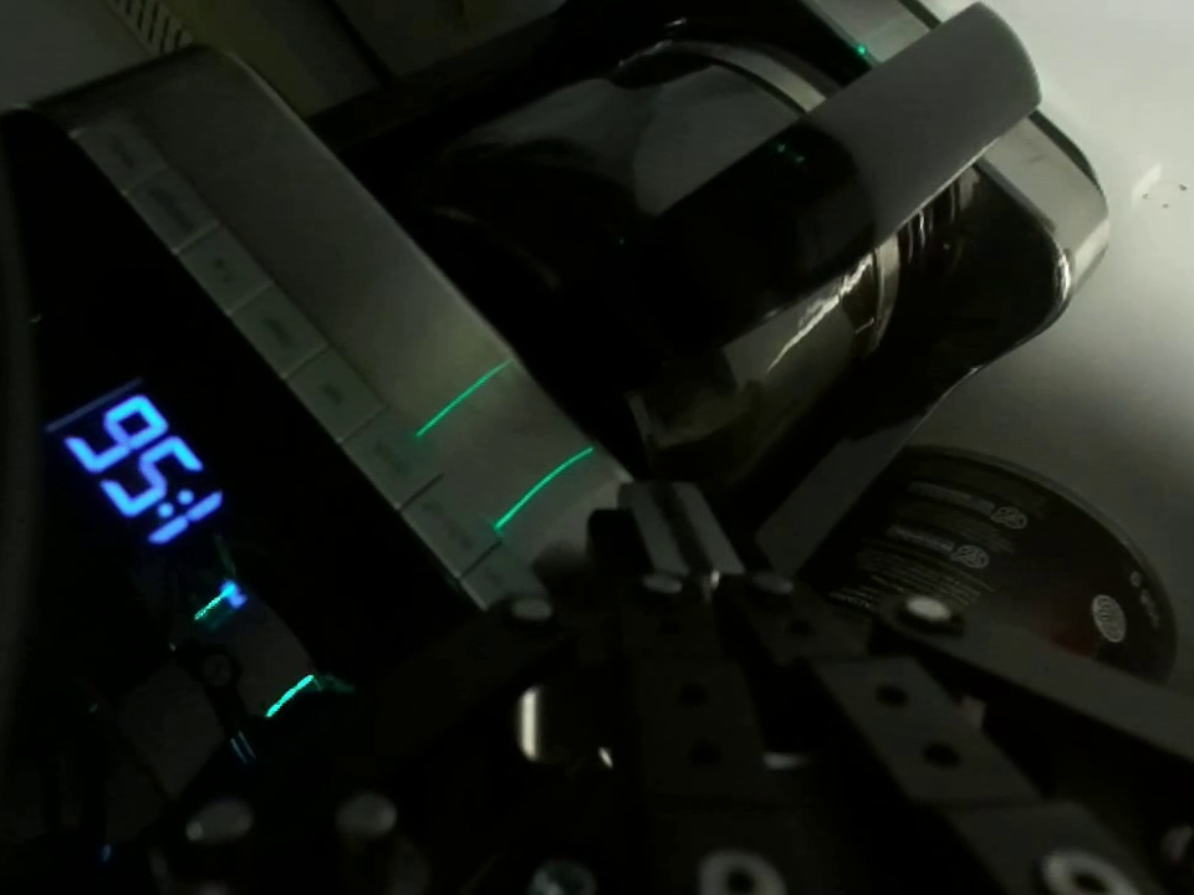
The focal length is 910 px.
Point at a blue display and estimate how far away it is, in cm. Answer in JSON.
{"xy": [148, 470], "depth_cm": 15.4}
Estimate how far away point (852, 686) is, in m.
0.099
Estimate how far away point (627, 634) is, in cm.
11.7
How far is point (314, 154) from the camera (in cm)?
19.2
